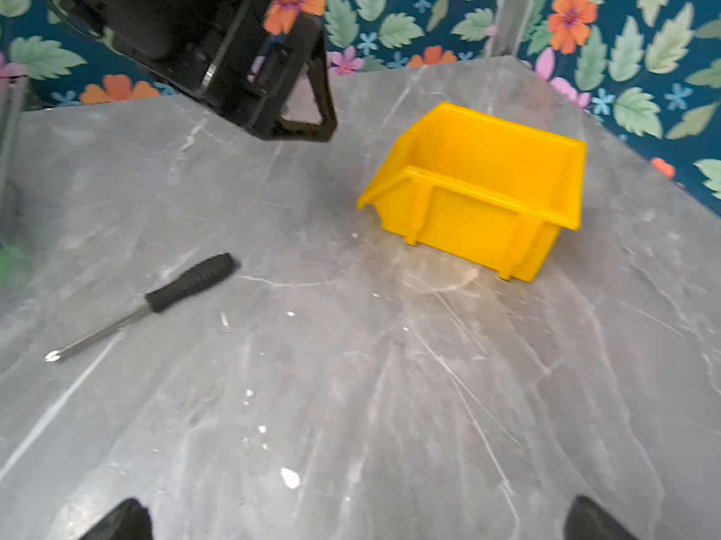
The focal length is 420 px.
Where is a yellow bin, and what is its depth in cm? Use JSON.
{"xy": [484, 208], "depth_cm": 33.6}
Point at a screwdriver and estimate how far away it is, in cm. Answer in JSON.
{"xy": [203, 275], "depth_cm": 34.9}
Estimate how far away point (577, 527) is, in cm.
8.5
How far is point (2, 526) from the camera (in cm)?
23.7
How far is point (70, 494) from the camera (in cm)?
24.9
